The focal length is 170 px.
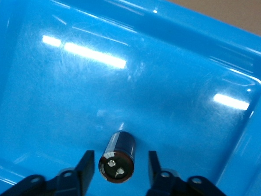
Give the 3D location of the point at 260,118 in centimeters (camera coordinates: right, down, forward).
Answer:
(13.0, 2.0, 16.8)

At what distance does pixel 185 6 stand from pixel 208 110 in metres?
0.11

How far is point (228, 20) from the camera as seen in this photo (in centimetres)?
16.5

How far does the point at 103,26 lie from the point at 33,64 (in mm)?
84

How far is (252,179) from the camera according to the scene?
0.16m

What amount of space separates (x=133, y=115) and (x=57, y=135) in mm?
89

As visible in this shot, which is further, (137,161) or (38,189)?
(137,161)

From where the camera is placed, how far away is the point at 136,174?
0.19m

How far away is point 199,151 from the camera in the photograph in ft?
0.60

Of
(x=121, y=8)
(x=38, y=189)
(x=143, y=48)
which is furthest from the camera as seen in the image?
(x=143, y=48)

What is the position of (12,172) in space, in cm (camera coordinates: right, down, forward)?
(-14.0, 8.9, 20.1)

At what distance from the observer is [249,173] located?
0.543 feet

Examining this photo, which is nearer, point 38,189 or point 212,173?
point 38,189

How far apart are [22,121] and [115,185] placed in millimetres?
128

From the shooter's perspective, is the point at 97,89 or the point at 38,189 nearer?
the point at 38,189

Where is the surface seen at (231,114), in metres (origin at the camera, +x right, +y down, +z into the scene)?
(0.105, 0.017, 0.176)

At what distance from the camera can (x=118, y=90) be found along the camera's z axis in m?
0.18

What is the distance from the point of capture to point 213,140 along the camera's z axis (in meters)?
0.18

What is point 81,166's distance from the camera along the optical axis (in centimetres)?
12.9

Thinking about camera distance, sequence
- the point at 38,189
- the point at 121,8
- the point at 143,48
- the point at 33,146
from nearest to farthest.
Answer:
the point at 38,189
the point at 121,8
the point at 143,48
the point at 33,146

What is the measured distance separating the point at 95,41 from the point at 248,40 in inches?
5.37

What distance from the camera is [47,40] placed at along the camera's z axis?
0.18m

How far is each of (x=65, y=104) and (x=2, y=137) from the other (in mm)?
87
